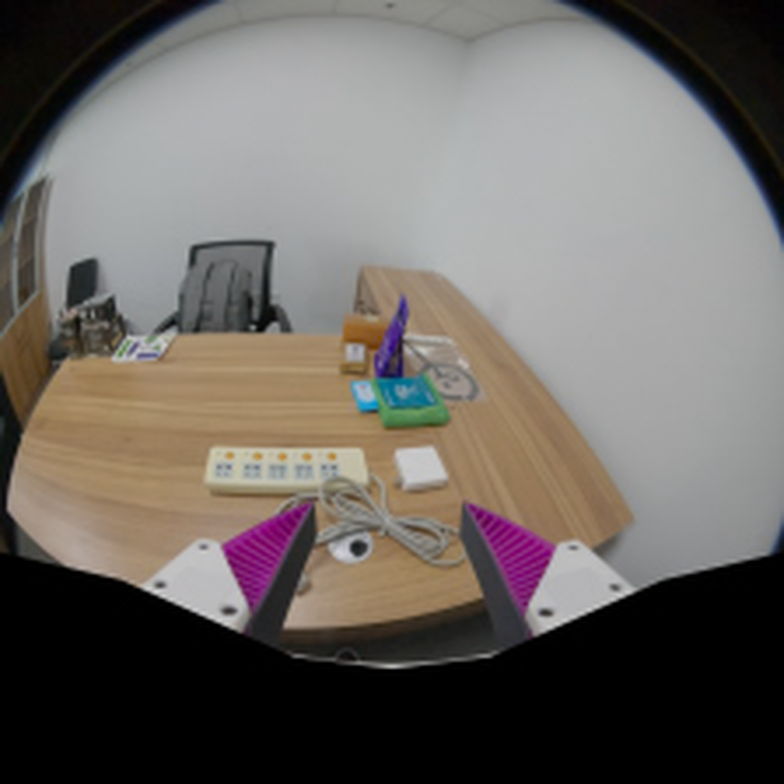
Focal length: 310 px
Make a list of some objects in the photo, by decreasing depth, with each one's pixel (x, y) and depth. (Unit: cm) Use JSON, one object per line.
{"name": "black office chair", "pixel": [257, 257], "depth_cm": 115.0}
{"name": "gray backpack", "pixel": [215, 295], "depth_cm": 103.3}
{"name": "gray power cable", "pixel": [442, 372], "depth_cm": 81.3}
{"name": "brown cardboard box", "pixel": [358, 327], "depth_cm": 78.7}
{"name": "brown cardboard box", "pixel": [355, 358], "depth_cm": 73.3}
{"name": "purple package", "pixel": [390, 351], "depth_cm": 70.0}
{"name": "blue packet", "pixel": [400, 393], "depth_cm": 66.5}
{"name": "blue packet", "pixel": [365, 397], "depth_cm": 64.9}
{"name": "green package", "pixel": [435, 414], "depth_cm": 64.6}
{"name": "paper booklet", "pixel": [134, 348], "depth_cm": 63.1}
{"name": "white square box", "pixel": [418, 467], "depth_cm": 52.1}
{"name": "gray power cable", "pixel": [344, 498], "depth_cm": 46.3}
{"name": "white power strip", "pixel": [229, 470], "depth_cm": 41.9}
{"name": "white power strip", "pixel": [575, 582], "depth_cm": 6.7}
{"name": "white power strip", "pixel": [201, 579], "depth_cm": 6.7}

